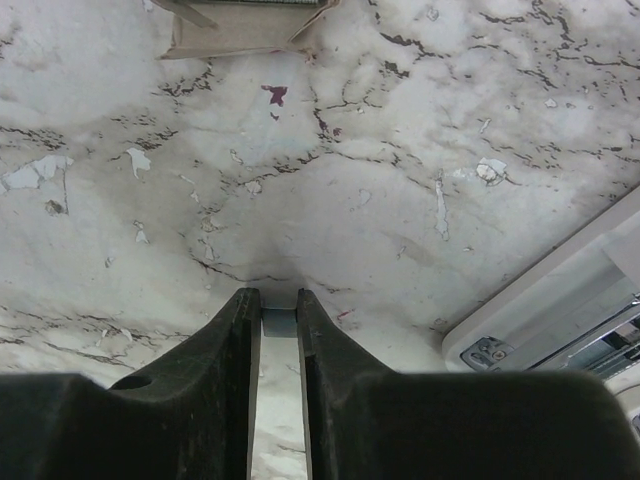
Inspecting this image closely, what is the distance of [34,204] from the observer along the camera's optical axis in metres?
0.138

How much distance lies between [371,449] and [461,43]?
10.1 cm

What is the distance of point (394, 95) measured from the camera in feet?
0.370

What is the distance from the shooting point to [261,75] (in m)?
0.112

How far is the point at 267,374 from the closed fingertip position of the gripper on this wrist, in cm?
4.3

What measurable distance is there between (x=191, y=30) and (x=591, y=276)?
124mm

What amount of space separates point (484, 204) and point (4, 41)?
140 mm

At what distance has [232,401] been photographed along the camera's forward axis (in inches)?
3.43

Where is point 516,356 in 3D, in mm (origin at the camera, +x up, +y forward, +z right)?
(-36, 135, 60)

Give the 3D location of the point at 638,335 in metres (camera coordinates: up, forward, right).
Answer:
(-0.025, 0.116, 0.082)

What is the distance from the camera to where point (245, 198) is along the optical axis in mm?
132

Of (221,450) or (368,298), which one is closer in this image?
(221,450)

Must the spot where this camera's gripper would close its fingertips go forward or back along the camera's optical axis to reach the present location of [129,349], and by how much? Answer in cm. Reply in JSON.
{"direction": "forward", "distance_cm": 2.3}

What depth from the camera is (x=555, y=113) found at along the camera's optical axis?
113mm

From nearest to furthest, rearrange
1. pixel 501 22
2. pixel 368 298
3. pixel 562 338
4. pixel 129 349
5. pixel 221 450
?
pixel 221 450, pixel 501 22, pixel 562 338, pixel 368 298, pixel 129 349

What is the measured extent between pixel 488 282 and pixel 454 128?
54mm

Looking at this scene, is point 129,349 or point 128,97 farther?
point 129,349

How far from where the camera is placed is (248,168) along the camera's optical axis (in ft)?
0.414

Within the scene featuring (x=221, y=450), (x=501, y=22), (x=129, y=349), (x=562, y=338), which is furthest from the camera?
(x=129, y=349)

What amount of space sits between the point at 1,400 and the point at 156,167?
0.106 meters

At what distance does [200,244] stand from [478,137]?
9.0cm

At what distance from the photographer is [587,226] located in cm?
12.7

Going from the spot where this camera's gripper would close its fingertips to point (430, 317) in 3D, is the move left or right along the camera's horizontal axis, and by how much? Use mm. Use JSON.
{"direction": "right", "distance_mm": 52}

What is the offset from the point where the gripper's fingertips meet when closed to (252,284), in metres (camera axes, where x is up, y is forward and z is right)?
(0.004, 0.001, -0.009)

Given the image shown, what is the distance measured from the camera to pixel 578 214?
12.8 centimetres

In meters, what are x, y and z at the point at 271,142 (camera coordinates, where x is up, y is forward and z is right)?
(0.027, 0.122, -0.014)

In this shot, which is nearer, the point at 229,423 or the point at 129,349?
the point at 229,423
